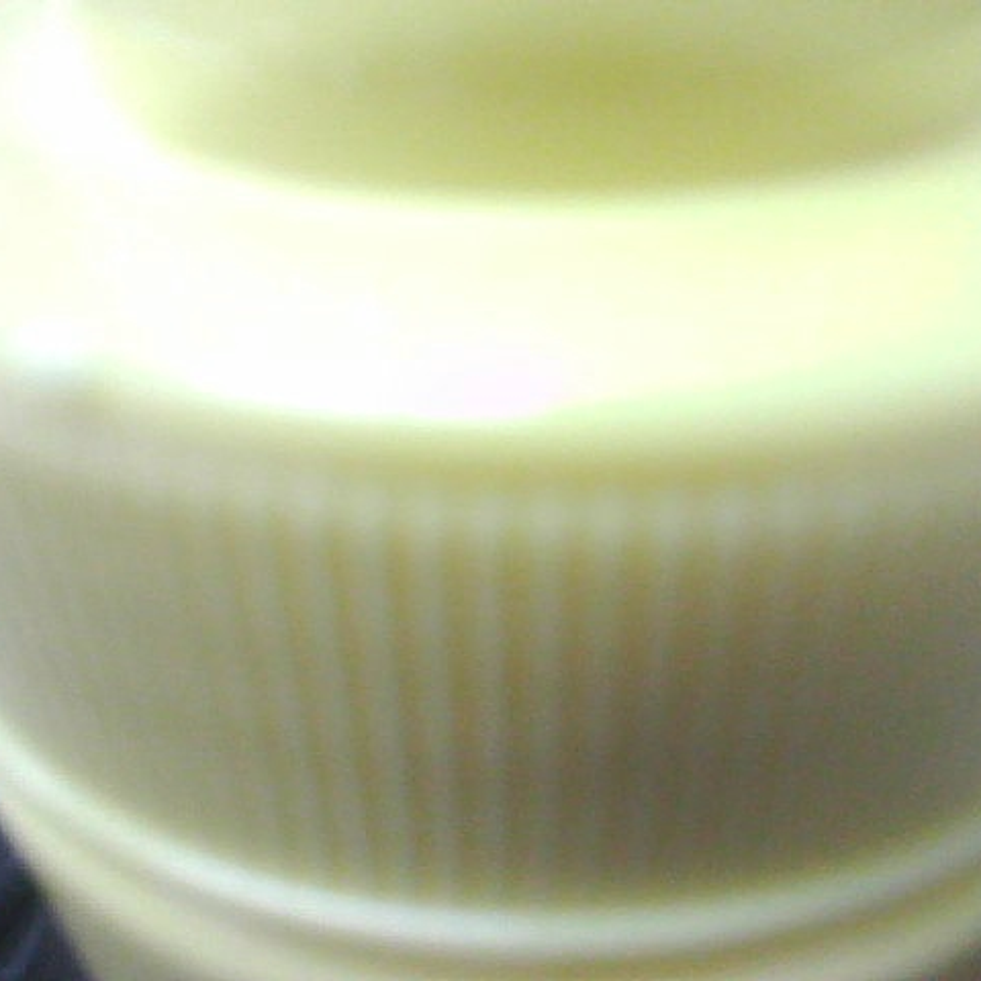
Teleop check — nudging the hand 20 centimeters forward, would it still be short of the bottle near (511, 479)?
No
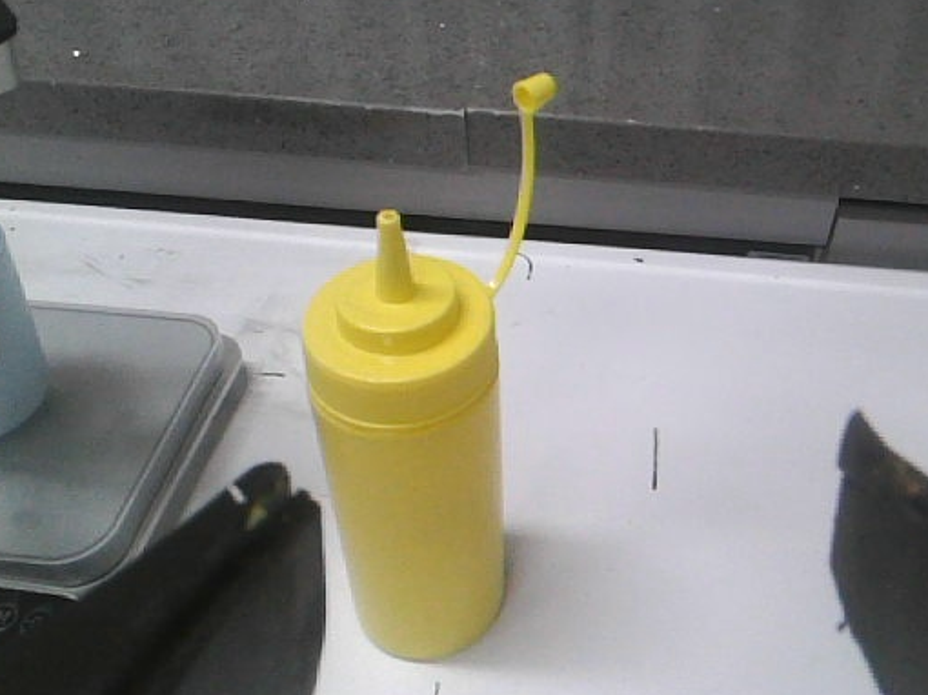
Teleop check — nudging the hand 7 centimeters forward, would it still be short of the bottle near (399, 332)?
Yes
